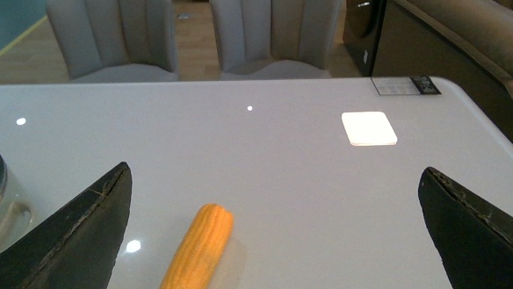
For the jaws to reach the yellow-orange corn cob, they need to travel 6.5 cm left, 27.6 cm down and 17.6 cm forward.
